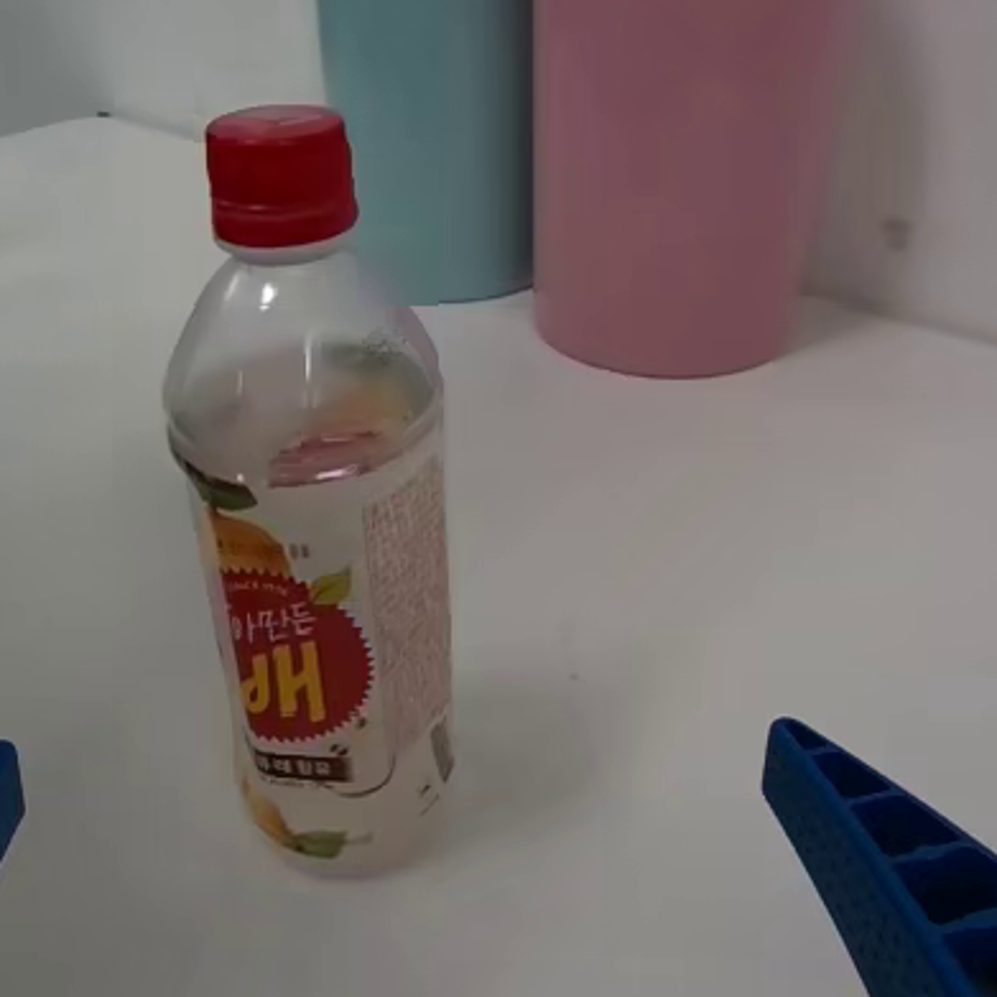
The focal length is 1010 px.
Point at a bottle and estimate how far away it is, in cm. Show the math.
Location: (312, 511)
Edges: (190, 494), (442, 485)
Span in pixels = √((442 − 190)² + (494 − 485)²) = 252 px
Actual span ≈ 6.1 cm
Depth = focal length × actual span ÷ span in pixels = 1010 × 6.1 ÷ 252 = 24.4 cm
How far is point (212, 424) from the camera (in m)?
0.22
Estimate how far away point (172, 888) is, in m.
0.29
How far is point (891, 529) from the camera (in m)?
0.42
